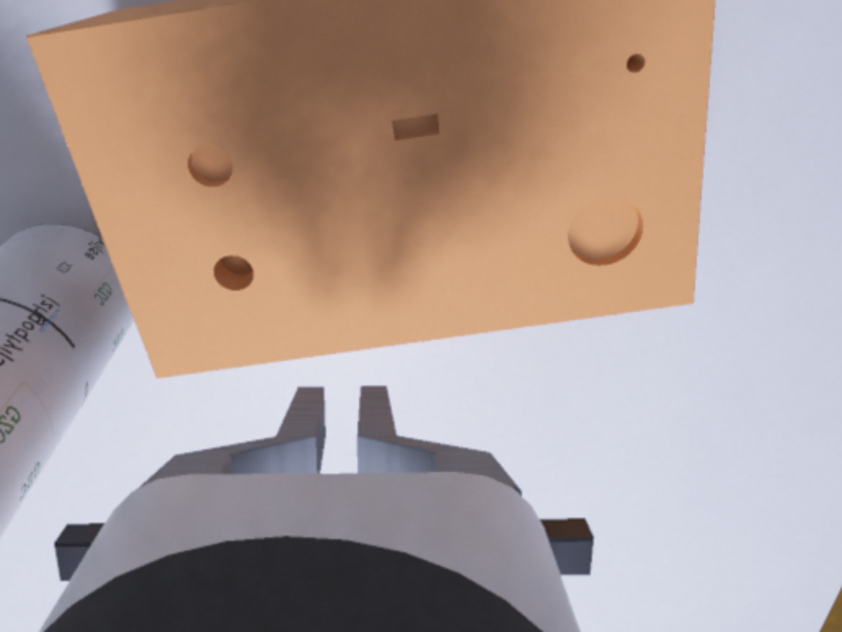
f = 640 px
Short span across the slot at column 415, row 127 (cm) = 0.5 cm
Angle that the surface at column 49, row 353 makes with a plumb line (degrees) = 0°
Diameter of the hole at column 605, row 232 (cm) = 2.1 cm
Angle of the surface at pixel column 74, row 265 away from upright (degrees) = 0°
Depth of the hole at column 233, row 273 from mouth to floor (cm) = 1.0 cm
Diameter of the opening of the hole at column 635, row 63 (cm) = 0.5 cm
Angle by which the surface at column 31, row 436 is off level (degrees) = 90°
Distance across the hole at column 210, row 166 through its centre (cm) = 1.2 cm
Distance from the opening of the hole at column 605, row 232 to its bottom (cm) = 0.4 cm
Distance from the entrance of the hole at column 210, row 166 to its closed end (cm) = 0.4 cm
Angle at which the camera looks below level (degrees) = 58°
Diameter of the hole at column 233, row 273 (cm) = 1.1 cm
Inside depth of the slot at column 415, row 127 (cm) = 0.3 cm
